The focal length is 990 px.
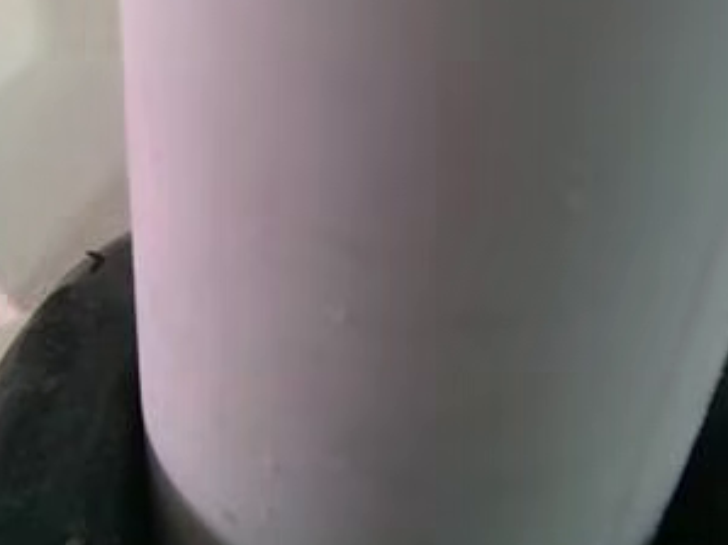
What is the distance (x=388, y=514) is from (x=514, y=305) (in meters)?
0.014

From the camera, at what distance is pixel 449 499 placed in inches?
2.26

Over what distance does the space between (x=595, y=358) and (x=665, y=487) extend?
0.51 inches

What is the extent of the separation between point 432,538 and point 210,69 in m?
0.029

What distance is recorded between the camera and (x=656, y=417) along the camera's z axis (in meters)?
0.059

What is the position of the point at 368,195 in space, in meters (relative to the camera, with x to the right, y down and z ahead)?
(0.000, -0.004, 0.051)

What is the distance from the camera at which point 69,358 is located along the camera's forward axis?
0.064 m

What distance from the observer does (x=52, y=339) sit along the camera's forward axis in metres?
0.065

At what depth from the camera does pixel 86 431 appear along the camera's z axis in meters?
0.061

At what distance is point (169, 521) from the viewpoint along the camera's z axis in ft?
0.211

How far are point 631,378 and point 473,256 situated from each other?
0.039 feet

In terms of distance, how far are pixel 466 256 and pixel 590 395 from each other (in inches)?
0.43

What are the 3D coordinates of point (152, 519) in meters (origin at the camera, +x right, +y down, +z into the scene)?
(-0.014, 0.016, 0.066)

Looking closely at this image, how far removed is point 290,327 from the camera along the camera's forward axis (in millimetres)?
53

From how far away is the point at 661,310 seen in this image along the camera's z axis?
0.181ft

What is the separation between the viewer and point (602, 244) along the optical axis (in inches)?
2.07

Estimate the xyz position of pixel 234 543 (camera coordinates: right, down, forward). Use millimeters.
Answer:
(-8, 16, 61)
